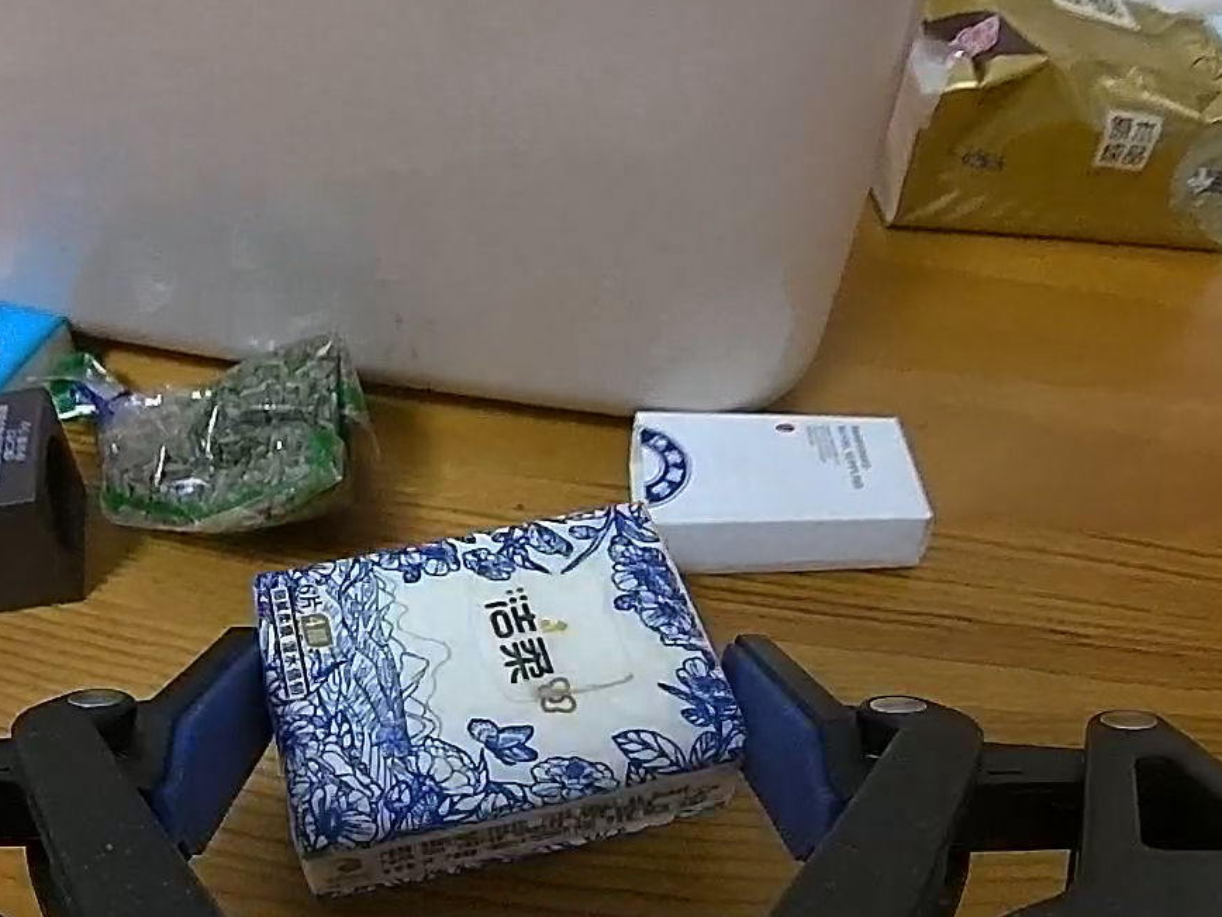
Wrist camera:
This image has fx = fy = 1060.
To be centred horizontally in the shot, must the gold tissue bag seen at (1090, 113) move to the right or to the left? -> Left.
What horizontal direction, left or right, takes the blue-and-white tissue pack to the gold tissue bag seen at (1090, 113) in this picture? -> Right.
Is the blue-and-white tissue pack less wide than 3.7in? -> Yes.
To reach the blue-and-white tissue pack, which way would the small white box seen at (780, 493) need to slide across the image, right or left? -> Left.
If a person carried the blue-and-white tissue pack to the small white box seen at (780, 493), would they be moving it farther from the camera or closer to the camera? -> Farther.
